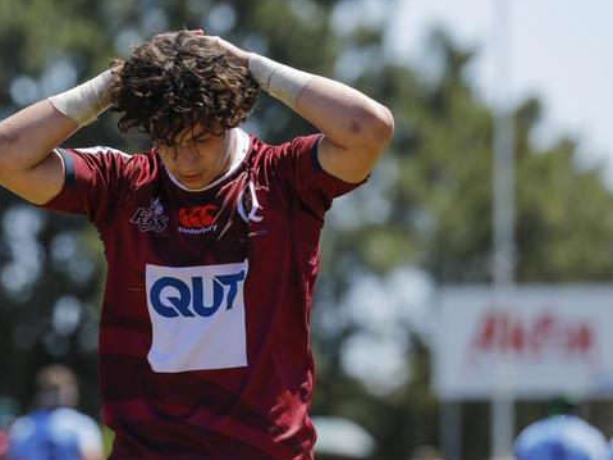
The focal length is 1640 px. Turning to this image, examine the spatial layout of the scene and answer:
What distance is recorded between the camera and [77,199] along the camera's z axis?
4.43 meters

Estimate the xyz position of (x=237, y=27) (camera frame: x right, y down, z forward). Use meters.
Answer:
(-1.64, -4.80, 38.94)

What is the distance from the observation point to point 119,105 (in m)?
4.23

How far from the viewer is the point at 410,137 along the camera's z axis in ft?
153

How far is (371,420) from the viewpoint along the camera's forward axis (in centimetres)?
5059

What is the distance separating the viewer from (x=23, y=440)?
1377 cm

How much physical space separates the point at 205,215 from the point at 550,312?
115 feet

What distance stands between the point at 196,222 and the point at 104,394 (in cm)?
52

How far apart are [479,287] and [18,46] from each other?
20119 mm

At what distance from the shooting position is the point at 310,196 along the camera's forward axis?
4.32 m

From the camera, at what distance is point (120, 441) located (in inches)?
169

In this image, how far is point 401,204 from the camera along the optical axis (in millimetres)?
46403

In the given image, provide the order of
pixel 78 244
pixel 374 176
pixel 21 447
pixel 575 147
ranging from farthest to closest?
pixel 575 147
pixel 374 176
pixel 78 244
pixel 21 447

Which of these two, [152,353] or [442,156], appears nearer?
[152,353]

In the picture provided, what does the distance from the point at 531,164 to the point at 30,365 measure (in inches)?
798

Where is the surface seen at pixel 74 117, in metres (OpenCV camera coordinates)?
(-0.62, -0.30, 4.40)

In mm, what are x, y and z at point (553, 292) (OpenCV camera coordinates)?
(5842, 1483, 38806)

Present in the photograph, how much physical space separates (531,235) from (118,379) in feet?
164

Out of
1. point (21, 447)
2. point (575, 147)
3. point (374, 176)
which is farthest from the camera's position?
point (575, 147)

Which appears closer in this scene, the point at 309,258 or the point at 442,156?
the point at 309,258

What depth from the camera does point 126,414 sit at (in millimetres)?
4282

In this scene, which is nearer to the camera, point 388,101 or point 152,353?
point 152,353

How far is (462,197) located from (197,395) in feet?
150
